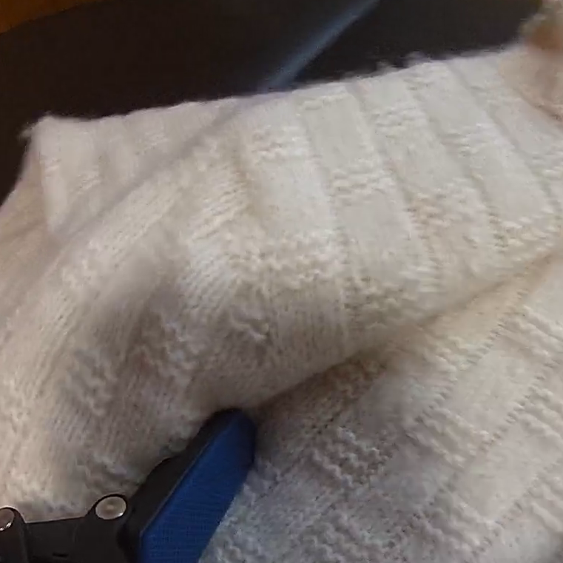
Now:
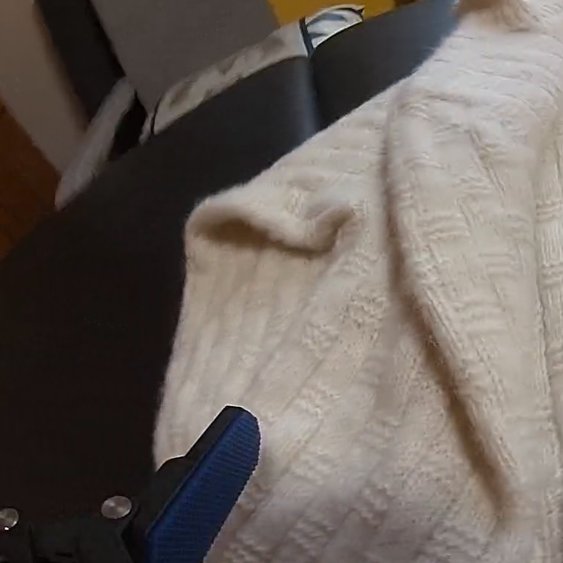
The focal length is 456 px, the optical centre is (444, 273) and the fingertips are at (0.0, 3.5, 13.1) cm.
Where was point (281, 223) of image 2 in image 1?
[55, 204]
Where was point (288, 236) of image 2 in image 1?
[51, 223]
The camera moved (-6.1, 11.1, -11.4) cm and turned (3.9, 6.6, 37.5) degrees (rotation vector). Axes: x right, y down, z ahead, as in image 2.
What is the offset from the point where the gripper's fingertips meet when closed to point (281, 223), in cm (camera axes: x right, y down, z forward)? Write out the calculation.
Same point in image 1: (55, 204)
Lens distortion: too large to triangulate
Estimated depth ≈ 23.5 cm
Right of the camera ≈ -8.9 cm
Down from the camera ≈ -2.7 cm
From the fingertips = (right, down, depth) - fingertips = (-8.9, -2.7, 23.5) - (0.0, 3.5, 13.1) = (-8.9, -6.2, 10.4) cm
Between the fingers? no
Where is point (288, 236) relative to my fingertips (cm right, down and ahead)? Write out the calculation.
Same point in image 1: (51, 223)
Lens distortion: too large to triangulate
Estimated depth ≈ 23.1 cm
Right of the camera ≈ -8.3 cm
Down from the camera ≈ -2.0 cm
From the fingertips = (right, down, depth) - fingertips = (-8.3, -2.0, 23.1) - (0.0, 3.5, 13.1) = (-8.3, -5.5, 10.0) cm
Between the fingers? no
